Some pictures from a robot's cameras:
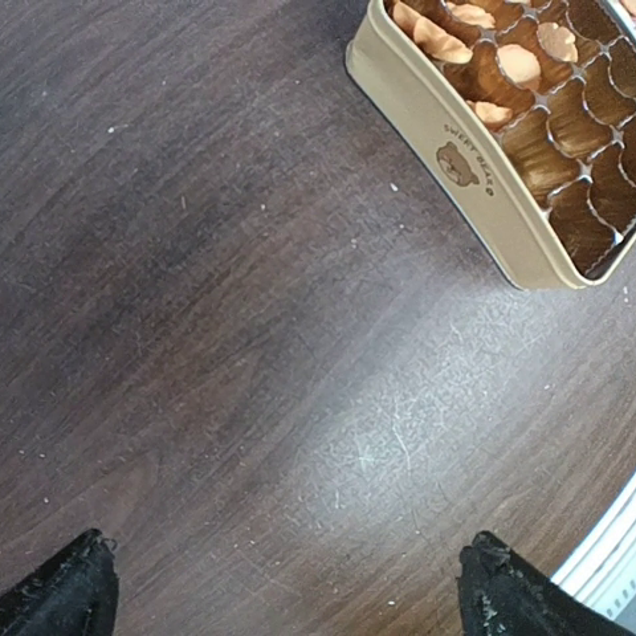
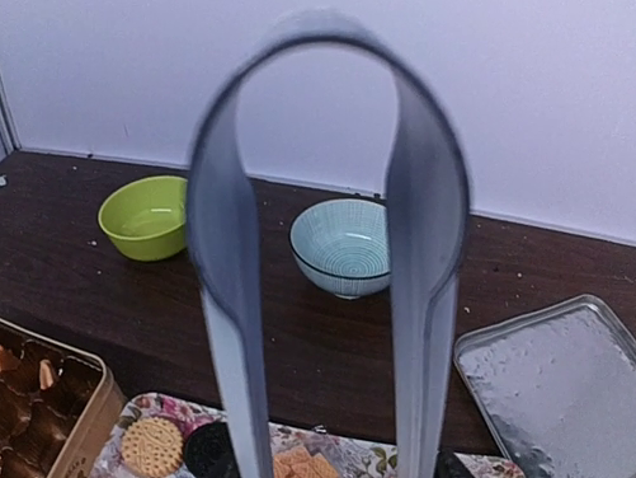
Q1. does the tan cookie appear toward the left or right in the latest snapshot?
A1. left

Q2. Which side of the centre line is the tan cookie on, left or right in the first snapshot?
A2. right

